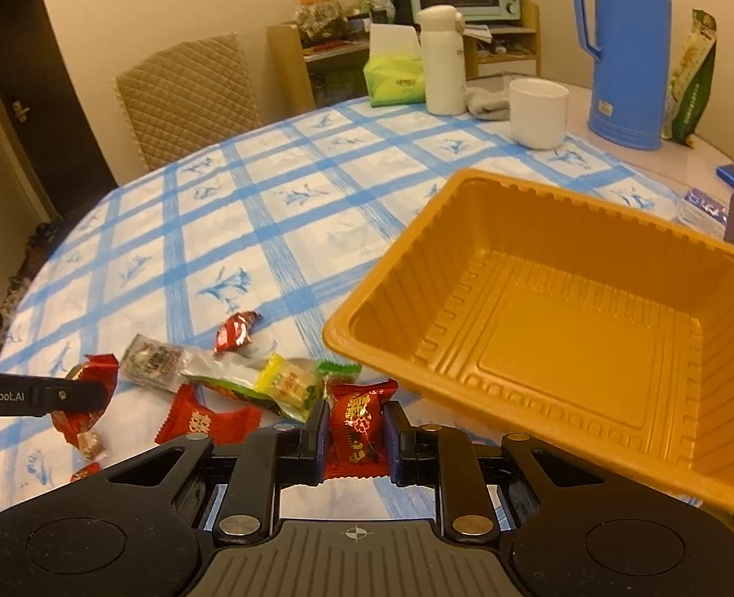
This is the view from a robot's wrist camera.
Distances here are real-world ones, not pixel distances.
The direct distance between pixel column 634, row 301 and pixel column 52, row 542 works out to 36.3 centimeters.
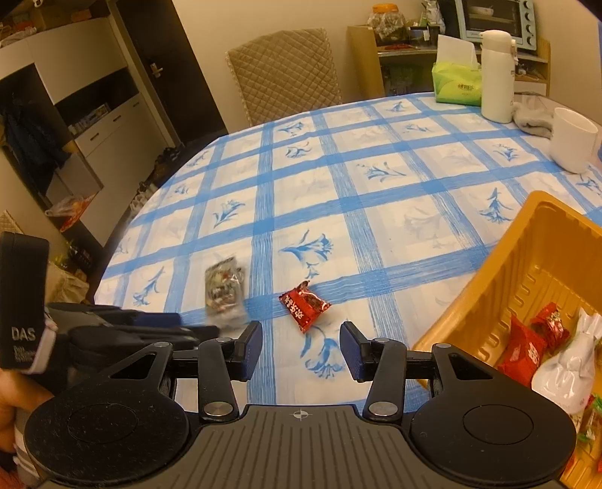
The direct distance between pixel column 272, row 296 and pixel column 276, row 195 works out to 16.8 centimeters.
